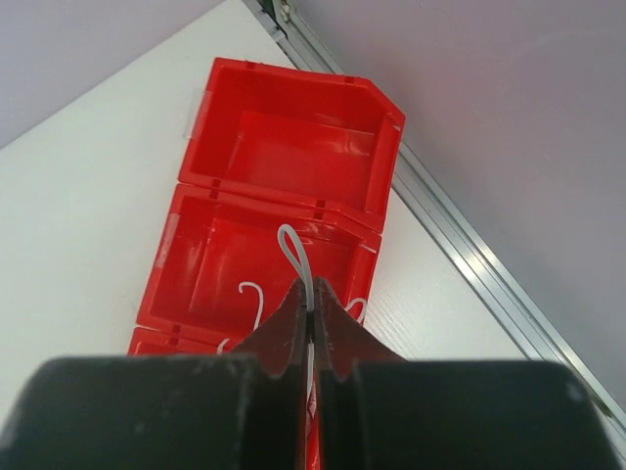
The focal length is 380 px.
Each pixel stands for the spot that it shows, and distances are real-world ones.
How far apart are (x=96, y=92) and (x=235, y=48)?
0.166 m

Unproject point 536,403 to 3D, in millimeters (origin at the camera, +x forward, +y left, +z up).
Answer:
(31, -18, -13)

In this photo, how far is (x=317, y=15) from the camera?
1.373ft

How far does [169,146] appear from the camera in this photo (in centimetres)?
40.8

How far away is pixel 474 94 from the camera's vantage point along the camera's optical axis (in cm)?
27.4

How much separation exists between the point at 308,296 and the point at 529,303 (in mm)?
329

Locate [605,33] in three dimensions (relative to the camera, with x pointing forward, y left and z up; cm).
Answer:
(17.2, -13.2, 9.4)

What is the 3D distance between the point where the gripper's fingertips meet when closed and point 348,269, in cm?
19.5

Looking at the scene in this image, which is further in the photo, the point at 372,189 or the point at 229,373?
the point at 372,189

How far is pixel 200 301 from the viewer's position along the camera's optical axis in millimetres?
370

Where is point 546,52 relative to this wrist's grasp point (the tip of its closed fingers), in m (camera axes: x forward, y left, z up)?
(0.053, -0.126, 0.118)

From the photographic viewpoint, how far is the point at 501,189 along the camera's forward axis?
1.033ft

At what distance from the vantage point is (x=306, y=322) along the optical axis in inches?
3.96

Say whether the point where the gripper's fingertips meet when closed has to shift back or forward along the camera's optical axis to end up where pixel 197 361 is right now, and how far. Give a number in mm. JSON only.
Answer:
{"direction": "back", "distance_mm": 116}

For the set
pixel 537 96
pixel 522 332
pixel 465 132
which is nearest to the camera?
pixel 537 96

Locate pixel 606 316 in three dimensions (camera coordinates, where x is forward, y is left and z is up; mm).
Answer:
(292, -227, -59)

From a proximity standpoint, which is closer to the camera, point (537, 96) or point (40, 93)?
point (537, 96)

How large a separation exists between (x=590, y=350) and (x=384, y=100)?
0.945 feet

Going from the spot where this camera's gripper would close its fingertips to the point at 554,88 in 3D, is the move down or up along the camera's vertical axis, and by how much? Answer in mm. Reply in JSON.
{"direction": "up", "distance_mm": 103}

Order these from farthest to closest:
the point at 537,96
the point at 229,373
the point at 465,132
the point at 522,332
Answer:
1. the point at 522,332
2. the point at 465,132
3. the point at 537,96
4. the point at 229,373

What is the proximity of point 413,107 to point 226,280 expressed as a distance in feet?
0.802

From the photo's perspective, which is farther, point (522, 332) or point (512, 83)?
point (522, 332)

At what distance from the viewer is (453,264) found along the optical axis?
1.204ft

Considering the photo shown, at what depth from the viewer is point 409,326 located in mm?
357

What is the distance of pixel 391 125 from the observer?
353 millimetres

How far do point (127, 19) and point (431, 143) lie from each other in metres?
0.334

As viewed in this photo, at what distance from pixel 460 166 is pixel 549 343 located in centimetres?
18.4
